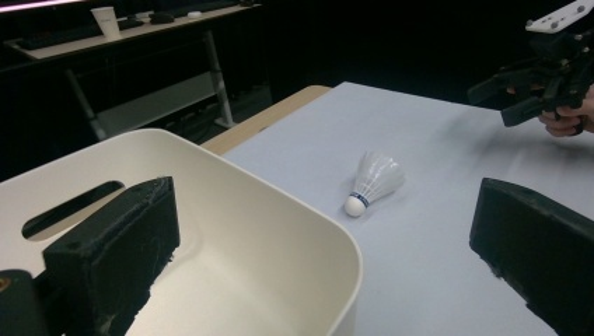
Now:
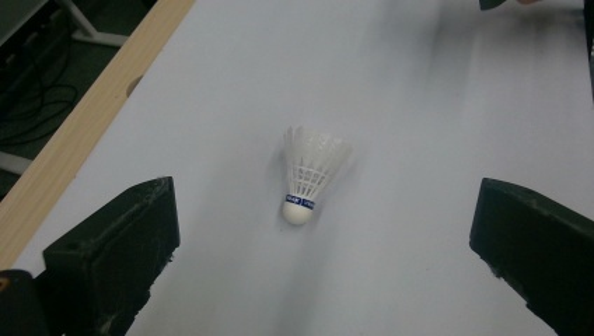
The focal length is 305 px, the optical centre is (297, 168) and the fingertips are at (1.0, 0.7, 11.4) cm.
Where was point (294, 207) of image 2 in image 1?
[354, 200]
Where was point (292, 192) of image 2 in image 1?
[355, 190]
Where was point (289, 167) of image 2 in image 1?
[358, 176]
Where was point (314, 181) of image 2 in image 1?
[372, 187]
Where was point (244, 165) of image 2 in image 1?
[324, 180]
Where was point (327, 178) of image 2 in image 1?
[382, 190]
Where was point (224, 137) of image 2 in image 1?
[315, 163]
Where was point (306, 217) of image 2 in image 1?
[360, 211]
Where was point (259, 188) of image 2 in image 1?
[331, 193]
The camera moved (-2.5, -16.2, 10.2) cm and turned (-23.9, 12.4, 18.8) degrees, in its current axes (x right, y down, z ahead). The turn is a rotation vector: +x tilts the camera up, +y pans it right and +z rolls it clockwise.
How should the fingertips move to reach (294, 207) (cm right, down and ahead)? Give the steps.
Same point in image 1: (354, 200)
Lens distortion: small
Corrected for the turn = (354, 200) rotated by (23.9, -12.4, -18.8) degrees = (275, 62)
Parallax in y = 62 - 207 = -145 px
Pixels from centre = 62 - 168 = -106 px
Depth = (focal length · move down - pixels from centre · move ahead) / parallax = (305 · (-16.2) - (-106) · 10.2) / (-145) = (-4941 - (-1081.2)) / (-145) = -3859.8 / (-145) = 26.6 cm
Right of the camera = (x - centre x) · depth / focal length = (294 - 297) · 26.6 / 305 = -0.3 cm
Down from the camera = (y - centre y) · depth / focal length = (207 - 168) · 26.6 / 305 = 3.4 cm
From the fingertips = (right, down, depth) - fingertips = (-0.3, 3.4, 26.6) - (1.0, 0.7, 11.4) = (-1.3, 2.7, 15.2) cm
Between the fingers? no
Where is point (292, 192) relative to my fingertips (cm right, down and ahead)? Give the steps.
Same point in image 1: (355, 190)
Lens distortion: small
Corrected for the turn = (355, 190) rotated by (23.9, -12.4, -18.8) degrees = (273, 51)
Parallax in y = 51 - 192 = -141 px
Pixels from centre = 51 - 168 = -117 px
Depth = (focal length · move down - pixels from centre · move ahead) / parallax = (305 · (-16.2) - (-117) · 10.2) / (-141) = (-4941 - (-1193.4)) / (-141) = -3747.6 / (-141) = 26.6 cm
Right of the camera = (x - centre x) · depth / focal length = (292 - 297) · 26.6 / 305 = -0.4 cm
Down from the camera = (y - centre y) · depth / focal length = (192 - 168) · 26.6 / 305 = 2.1 cm
From the fingertips = (right, down, depth) - fingertips = (-0.4, 2.1, 26.6) - (1.0, 0.7, 11.4) = (-1.4, 1.4, 15.2) cm
Between the fingers? no
